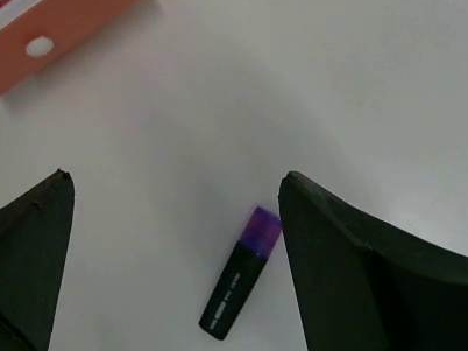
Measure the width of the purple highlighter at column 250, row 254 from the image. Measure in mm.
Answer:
25mm
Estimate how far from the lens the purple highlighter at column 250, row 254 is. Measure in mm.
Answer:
349mm
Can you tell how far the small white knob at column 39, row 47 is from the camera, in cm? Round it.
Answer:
35cm
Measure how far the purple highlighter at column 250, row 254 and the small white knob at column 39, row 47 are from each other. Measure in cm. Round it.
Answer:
23cm
